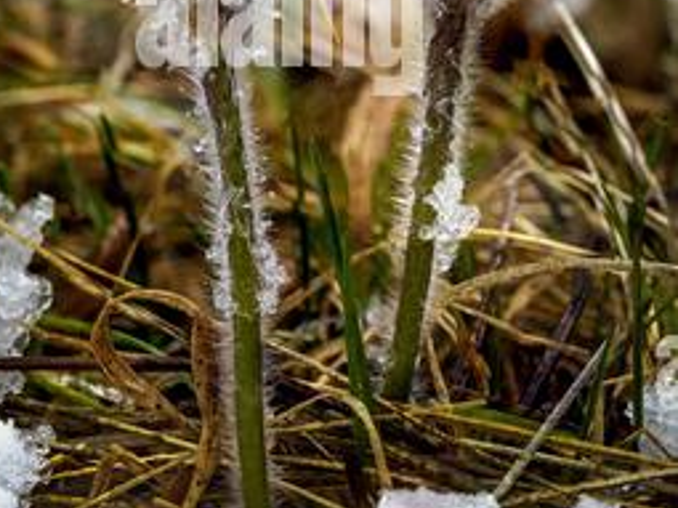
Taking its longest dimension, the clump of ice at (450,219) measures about 1.4 centimeters.
